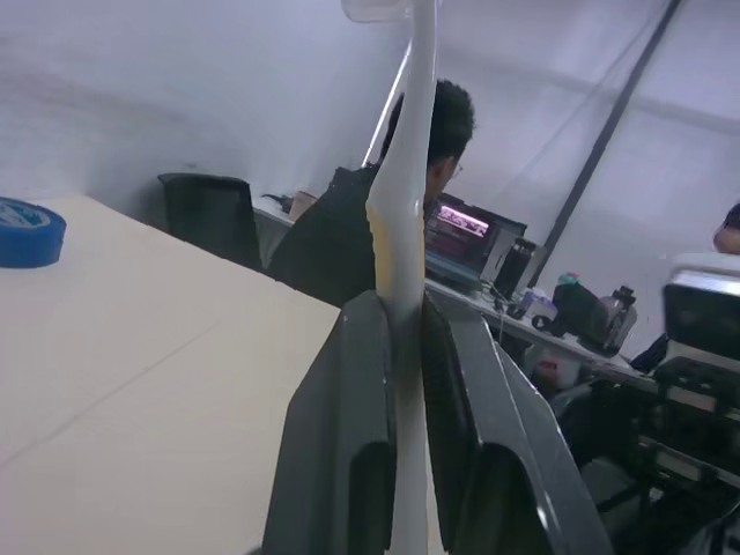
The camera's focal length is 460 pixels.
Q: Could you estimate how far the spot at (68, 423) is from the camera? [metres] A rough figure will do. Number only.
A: 0.35
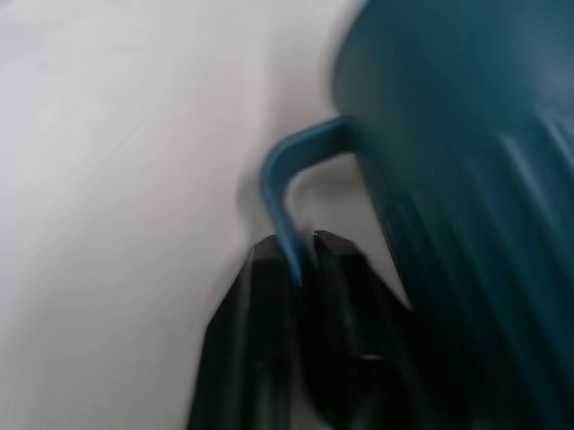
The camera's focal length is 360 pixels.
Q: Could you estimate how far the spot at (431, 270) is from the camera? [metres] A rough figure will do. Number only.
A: 0.07
